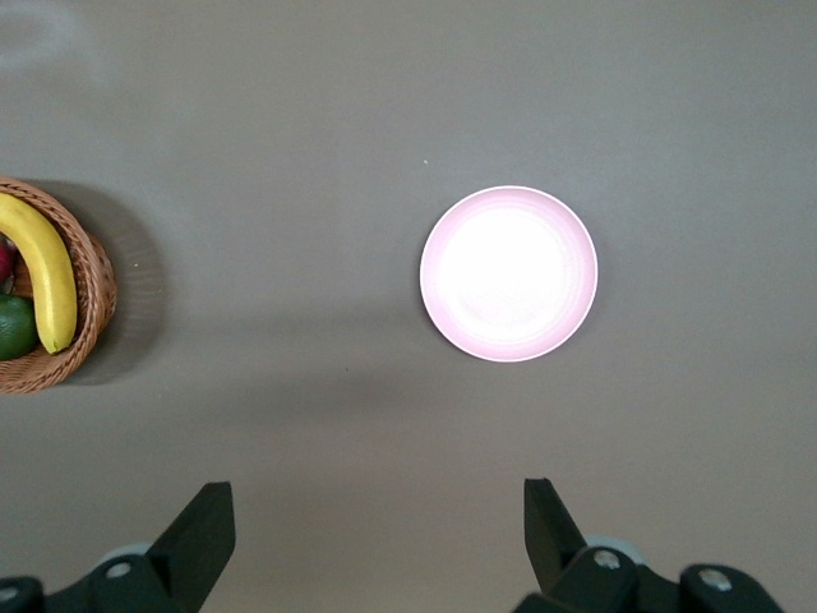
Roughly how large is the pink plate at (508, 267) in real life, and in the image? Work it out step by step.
Actual span ≈ 19.8 cm
Edges: (420, 273), (596, 273)
Span in pixels = 596 - 420 = 176 px
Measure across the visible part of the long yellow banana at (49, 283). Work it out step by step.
Actual span ≈ 16.5 cm
Edges: (18, 200), (71, 342)
Span in pixels = √((71 - 18)² + (342 - 200)²) = 152 px
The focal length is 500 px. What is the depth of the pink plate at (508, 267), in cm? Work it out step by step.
Depth = focal length × actual span / span in pixels = 500 × 19.8 / 176 = 56.2 cm
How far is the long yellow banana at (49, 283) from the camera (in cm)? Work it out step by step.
Depth = focal length × actual span / span in pixels = 500 × 16.5 / 152 = 54.3 cm
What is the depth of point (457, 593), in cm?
63.3
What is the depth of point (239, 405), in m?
0.619
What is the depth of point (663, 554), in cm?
61.0
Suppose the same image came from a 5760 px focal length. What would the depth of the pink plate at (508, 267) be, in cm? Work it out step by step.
Depth = focal length × actual span / span in pixels = 5760 × 19.8 / 176 = 648.0 cm
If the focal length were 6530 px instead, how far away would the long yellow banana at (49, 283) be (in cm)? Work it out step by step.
Depth = focal length × actual span / span in pixels = 6530 × 16.5 / 152 = 708.8 cm
